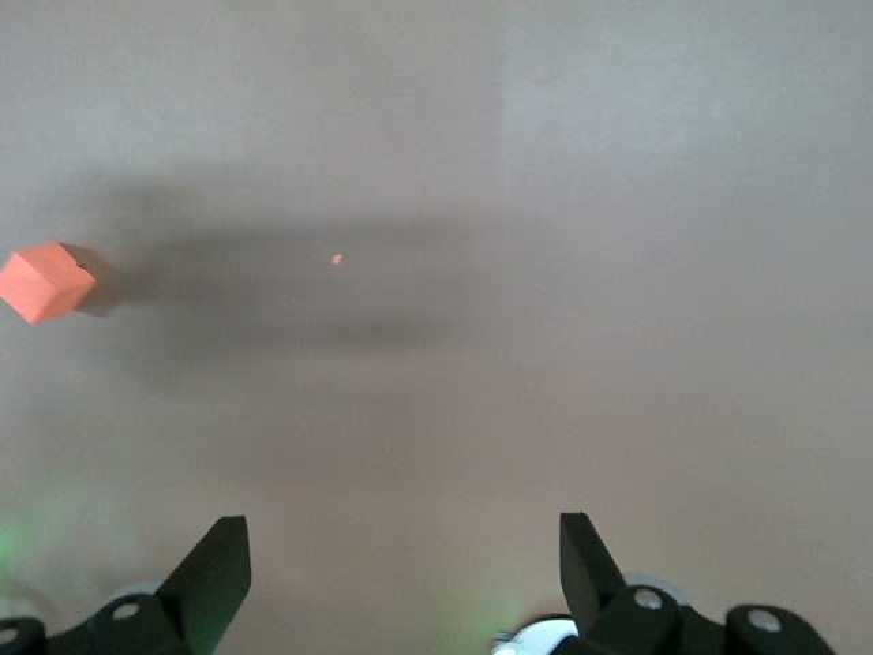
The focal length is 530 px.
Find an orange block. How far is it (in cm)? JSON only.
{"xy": [44, 283], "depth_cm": 58.0}
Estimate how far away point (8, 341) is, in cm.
68.4
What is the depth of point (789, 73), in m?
0.463
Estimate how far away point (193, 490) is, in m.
0.719
